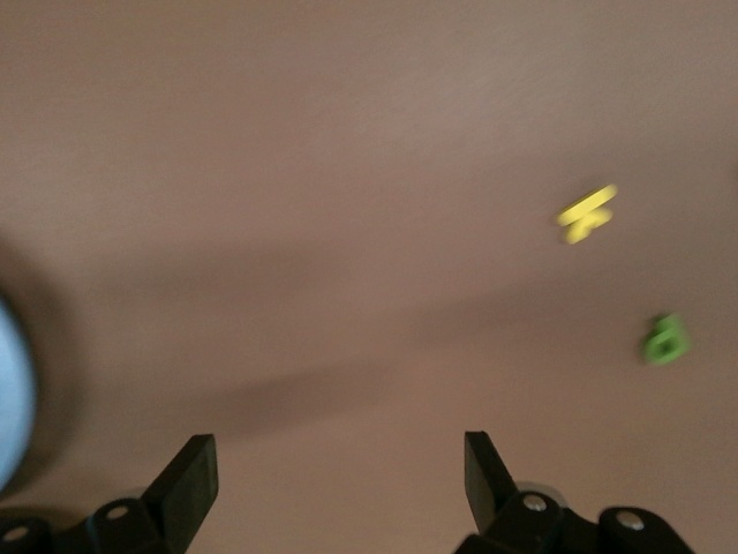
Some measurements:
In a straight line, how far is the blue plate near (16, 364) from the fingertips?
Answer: ~205 mm
